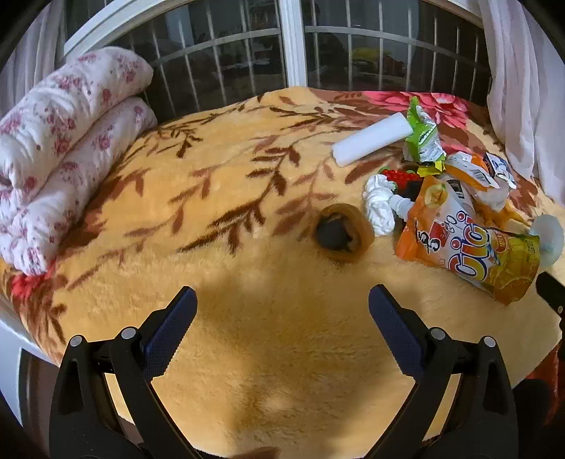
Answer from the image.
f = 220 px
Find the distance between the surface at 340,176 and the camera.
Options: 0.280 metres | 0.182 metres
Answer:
0.280 metres
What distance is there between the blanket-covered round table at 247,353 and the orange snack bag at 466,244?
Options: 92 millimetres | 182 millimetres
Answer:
182 millimetres
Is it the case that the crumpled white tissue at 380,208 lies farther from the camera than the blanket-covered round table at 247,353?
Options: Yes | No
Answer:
Yes
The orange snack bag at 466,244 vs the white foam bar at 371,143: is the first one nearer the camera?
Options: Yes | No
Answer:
Yes
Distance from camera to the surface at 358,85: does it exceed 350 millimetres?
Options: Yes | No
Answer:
Yes
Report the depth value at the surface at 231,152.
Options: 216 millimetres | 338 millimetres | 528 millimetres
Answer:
338 millimetres
